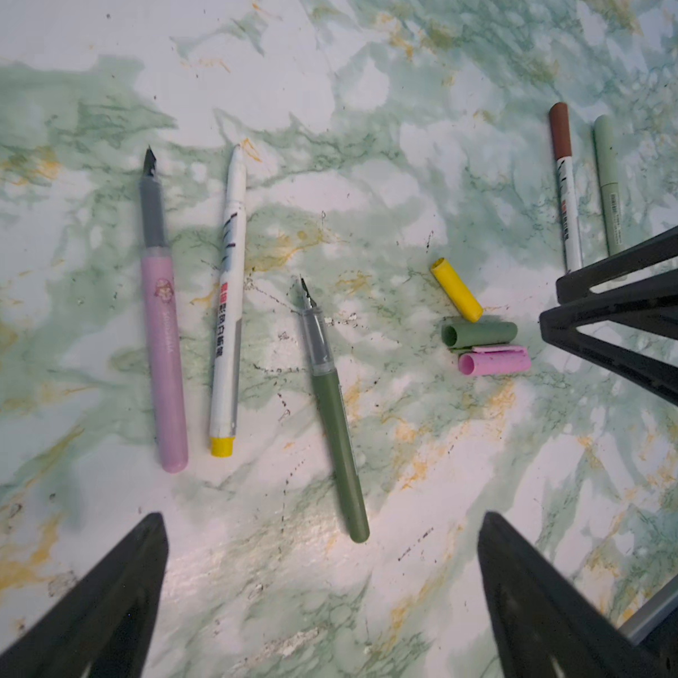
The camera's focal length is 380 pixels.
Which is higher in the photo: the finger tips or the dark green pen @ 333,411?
the dark green pen @ 333,411
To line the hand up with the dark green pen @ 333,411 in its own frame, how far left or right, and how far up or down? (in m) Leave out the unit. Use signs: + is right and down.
0.008, 0.033
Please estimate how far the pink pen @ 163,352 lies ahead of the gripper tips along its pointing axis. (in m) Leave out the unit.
0.067
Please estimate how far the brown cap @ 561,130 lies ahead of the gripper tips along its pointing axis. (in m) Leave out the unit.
0.269
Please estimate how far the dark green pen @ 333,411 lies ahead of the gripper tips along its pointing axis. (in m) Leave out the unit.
0.082
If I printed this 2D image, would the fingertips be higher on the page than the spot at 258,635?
yes
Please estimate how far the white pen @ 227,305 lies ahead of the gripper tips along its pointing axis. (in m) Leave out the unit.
0.087
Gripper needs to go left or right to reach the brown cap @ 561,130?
right
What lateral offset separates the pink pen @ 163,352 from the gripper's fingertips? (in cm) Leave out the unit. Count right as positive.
-6.1
